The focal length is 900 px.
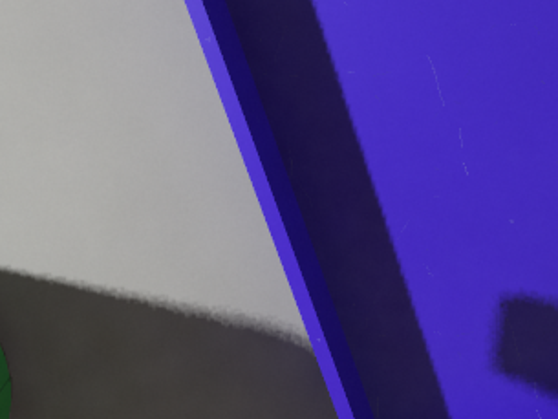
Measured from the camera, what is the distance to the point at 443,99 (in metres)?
0.189

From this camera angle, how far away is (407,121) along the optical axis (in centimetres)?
19.2

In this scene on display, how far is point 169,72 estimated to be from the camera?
19.5 centimetres

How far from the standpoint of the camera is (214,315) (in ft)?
0.700

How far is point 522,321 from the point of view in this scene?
8.06 inches

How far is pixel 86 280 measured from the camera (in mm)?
213
